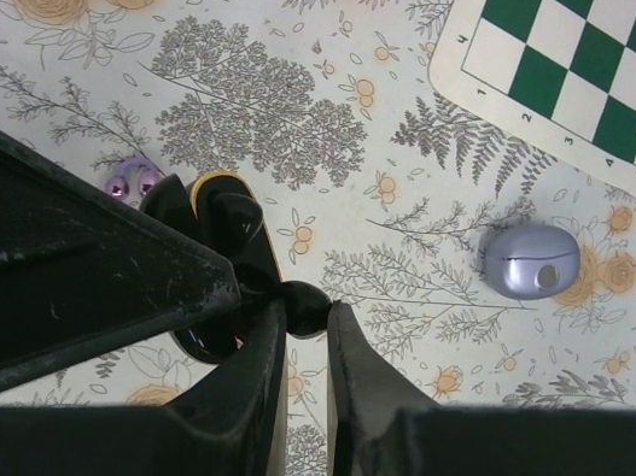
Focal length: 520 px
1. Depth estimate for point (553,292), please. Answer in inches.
Around 13.0 in.
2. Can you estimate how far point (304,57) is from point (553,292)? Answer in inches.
Around 8.3 in.
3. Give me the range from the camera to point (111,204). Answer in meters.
Around 0.113 m.
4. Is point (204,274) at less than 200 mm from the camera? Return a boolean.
True
